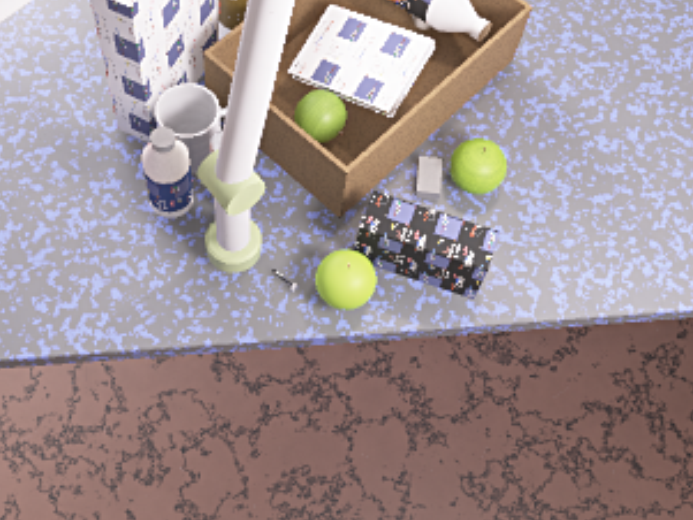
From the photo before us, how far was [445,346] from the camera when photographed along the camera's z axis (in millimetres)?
2236

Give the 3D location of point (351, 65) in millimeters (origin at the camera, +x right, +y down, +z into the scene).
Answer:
(6, -267, 1383)

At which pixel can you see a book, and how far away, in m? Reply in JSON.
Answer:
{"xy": [362, 60], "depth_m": 1.380}

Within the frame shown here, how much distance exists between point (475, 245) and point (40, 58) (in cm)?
68.6

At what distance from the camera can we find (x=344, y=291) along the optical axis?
4.118 ft

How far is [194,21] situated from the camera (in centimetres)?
133.3

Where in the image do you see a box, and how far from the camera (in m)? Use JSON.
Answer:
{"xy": [424, 245], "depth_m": 1.258}

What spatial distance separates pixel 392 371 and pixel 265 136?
0.955m

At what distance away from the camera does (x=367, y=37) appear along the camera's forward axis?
4.564ft

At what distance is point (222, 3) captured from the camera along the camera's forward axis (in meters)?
1.401

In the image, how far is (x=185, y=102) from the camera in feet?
4.480

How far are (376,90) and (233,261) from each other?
0.301 metres

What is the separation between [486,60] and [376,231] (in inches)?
12.69

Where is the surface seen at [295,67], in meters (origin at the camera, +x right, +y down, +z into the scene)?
(-0.072, -0.270, 1.412)

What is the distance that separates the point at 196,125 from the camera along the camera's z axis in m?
1.410

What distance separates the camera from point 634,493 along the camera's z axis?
6.984 feet
